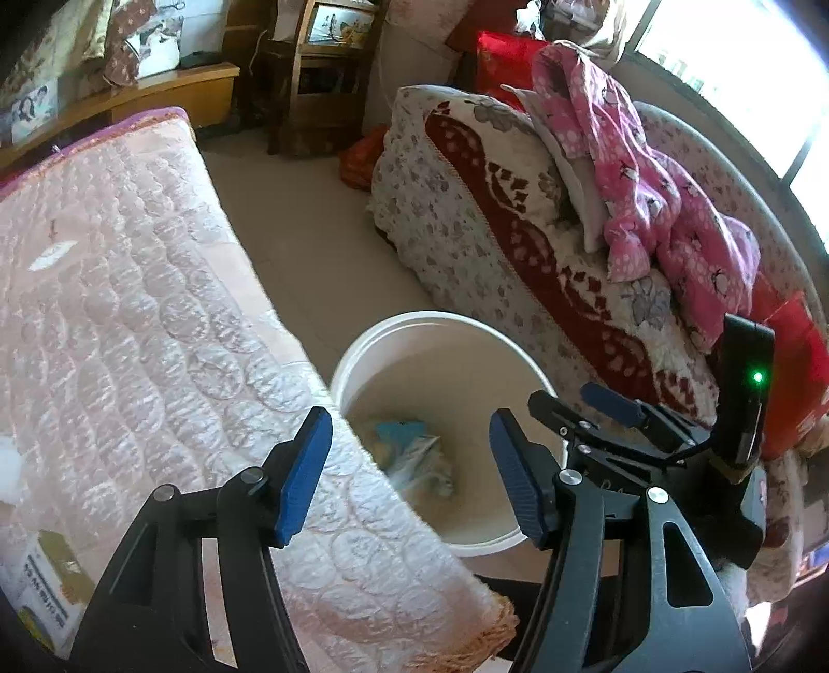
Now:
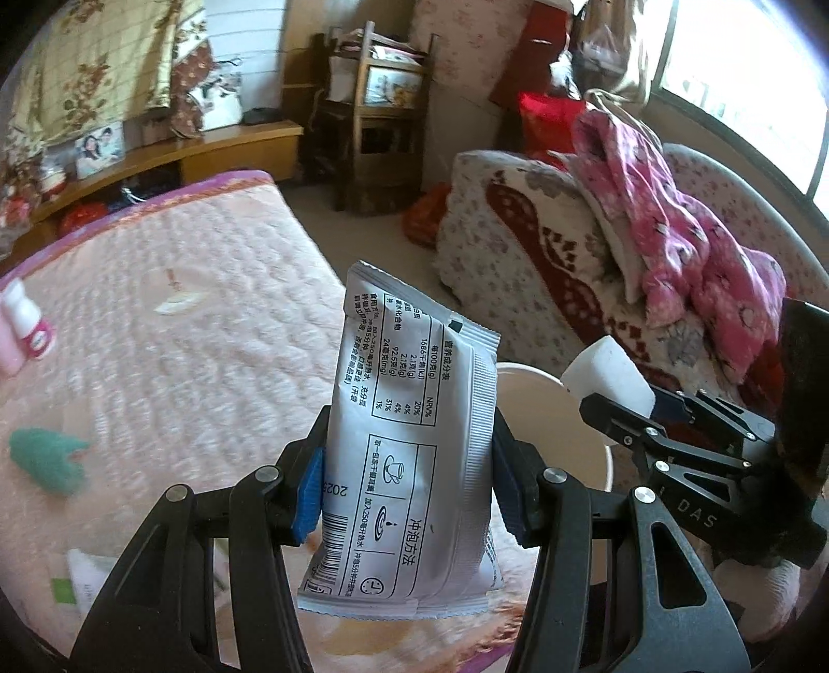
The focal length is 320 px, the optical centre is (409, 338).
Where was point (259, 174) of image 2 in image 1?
[173, 110]
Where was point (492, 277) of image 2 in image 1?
[430, 218]
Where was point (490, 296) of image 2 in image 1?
[428, 241]
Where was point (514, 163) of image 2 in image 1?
[461, 95]
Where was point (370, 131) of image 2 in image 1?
[313, 72]
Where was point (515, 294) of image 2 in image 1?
[455, 238]
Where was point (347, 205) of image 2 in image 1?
[280, 149]
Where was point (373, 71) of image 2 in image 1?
[321, 9]
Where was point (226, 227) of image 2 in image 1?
[119, 165]
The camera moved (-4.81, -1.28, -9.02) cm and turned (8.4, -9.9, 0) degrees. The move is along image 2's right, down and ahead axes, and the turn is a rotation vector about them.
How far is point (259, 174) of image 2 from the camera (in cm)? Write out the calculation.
Same point in image 1: (173, 110)
Lens distortion: too large to triangulate
Estimated depth: about 57.2 cm
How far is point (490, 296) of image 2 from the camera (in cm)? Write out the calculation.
Same point in image 1: (428, 241)
Lens distortion: small
With the camera's turn undone = (428, 241) rotated by (-8.4, 9.9, 0) degrees = (483, 289)
Disparity in x = 483 - 490 = -7 px, too small to triangulate
Estimated depth: about 87.9 cm
